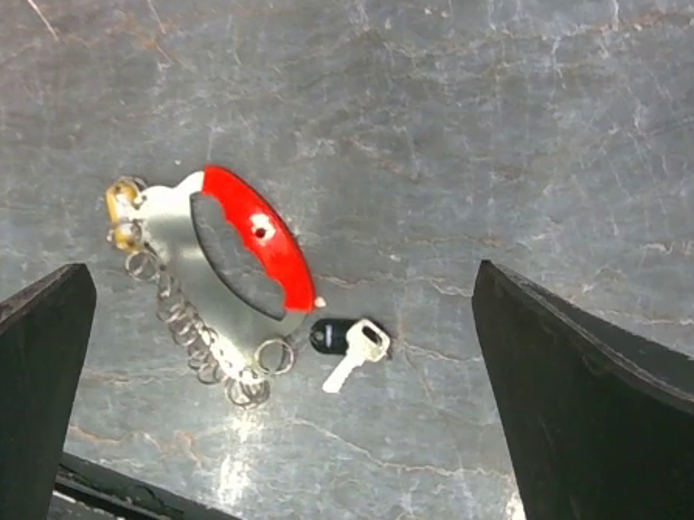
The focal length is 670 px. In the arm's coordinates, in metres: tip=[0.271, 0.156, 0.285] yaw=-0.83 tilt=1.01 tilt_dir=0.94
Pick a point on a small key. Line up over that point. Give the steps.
Small key: pixel (368, 342)
Where the gripper would land: (424, 269)
Error right in the image ≈ -0.035 m
Error up in the image ≈ -0.044 m
Image right, in the arm's axes = (cos(yaw), sin(yaw)) = (cos(-0.83), sin(-0.83)) = (0.675, -0.738)
Image up, in the arm's axes = (-sin(yaw), cos(yaw)) = (0.738, 0.675)
Move = error right × image right + error up × image up = -0.035 × (0.675, -0.738) + (-0.044) × (0.738, 0.675) = (-0.056, -0.004) m
New position = tip + move = (0.271, 0.156) + (-0.056, -0.004) = (0.215, 0.152) m
Length of the move = √((-0.056)² + (-0.004)²) = 0.056 m
Lined up before the move (within 0.02 m)? 0.056 ≥ 0.02, so no
